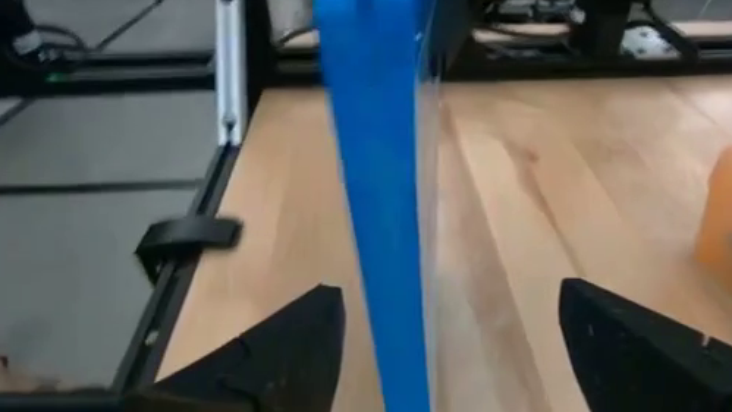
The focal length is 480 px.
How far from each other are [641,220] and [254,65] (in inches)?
14.62

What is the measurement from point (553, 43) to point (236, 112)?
1.139 ft

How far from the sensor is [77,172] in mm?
1994

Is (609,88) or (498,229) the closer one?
(498,229)

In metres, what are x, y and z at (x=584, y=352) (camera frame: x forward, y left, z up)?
(0.089, -0.043, -0.029)

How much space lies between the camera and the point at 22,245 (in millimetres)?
1726

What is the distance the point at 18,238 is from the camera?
176.3 cm

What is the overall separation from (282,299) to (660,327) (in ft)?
0.73

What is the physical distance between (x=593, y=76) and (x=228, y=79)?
0.37 meters

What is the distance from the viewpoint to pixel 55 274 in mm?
1607

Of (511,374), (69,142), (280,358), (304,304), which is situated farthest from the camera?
(69,142)

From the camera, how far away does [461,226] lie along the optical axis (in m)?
0.31

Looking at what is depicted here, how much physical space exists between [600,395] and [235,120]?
387mm

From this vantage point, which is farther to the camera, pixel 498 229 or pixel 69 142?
pixel 69 142

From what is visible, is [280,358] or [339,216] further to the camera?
[339,216]

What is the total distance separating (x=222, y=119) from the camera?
16.65 inches

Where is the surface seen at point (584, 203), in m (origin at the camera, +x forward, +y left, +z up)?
(0.323, -0.155, 0.002)

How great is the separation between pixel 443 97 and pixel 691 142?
0.740 ft

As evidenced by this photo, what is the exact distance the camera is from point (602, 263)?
0.28 meters

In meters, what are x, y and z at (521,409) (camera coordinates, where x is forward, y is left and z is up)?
(0.207, -0.070, -0.092)

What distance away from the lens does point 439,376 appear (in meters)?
0.22

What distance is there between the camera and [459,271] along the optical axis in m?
0.28

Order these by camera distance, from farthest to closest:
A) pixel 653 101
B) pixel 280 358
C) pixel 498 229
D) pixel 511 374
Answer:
pixel 653 101 > pixel 498 229 > pixel 511 374 > pixel 280 358
